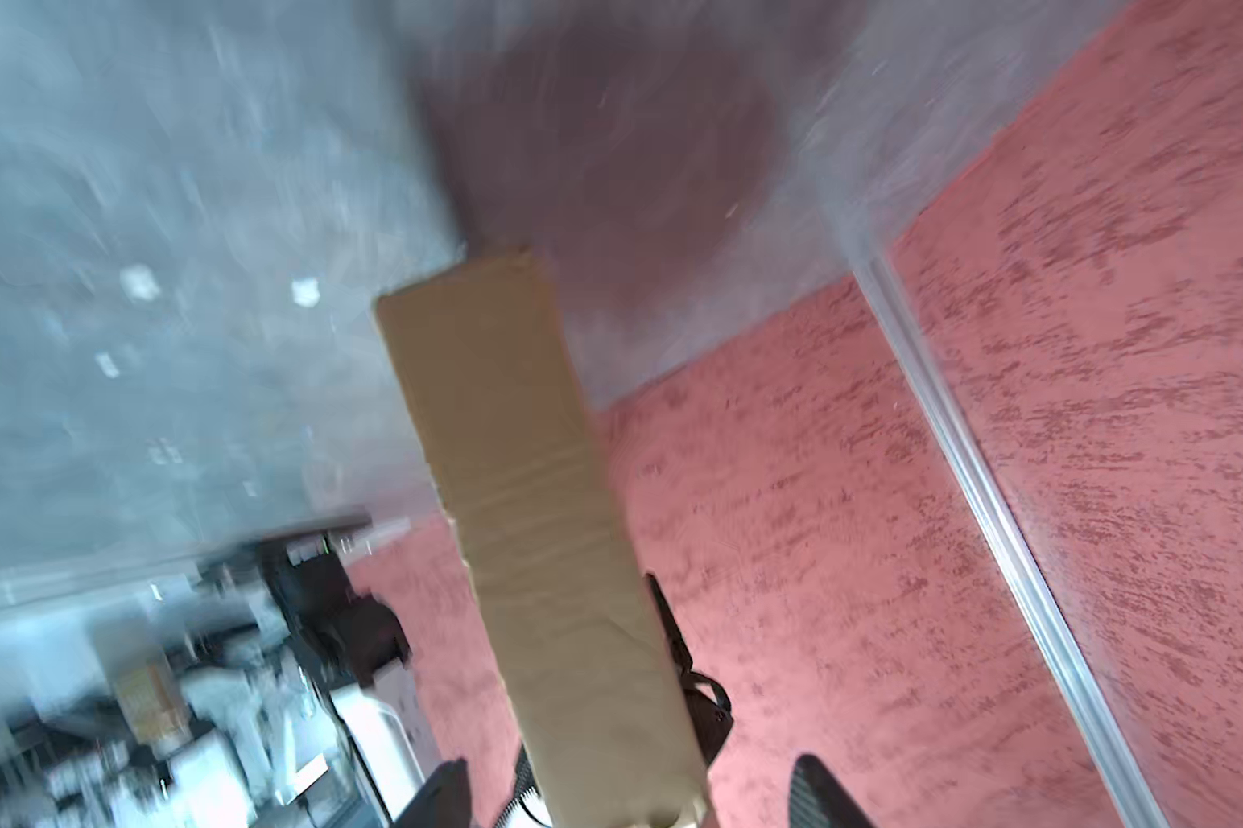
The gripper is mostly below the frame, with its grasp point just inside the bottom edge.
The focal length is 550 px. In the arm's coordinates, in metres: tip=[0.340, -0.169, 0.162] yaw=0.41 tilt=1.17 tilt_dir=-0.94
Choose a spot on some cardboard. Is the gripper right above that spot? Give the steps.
Cardboard: pixel (471, 327)
Going straight down, the gripper lands: above the picture
Error right in the picture ≈ 0.008 m
Error up in the picture ≈ -0.039 m
Picture right, in the arm's axes = (cos(yaw), sin(yaw)) = (cos(0.41), sin(0.41)) = (0.917, 0.399)
Picture up, in the arm's axes = (-sin(yaw), cos(yaw)) = (-0.399, 0.917)
Move = error right · picture right + error up · picture up = 0.008 · (0.917, 0.399) + (-0.039) · (-0.399, 0.917) = (0.023, -0.033) m
Target = tip + move = (0.340, -0.169) + (0.023, -0.033) = (0.363, -0.202) m
Distance to move = √(0.023² + (-0.033)²) = 0.040 m
Lined up (within 0.02 m)? 0.040 ≥ 0.02, so no
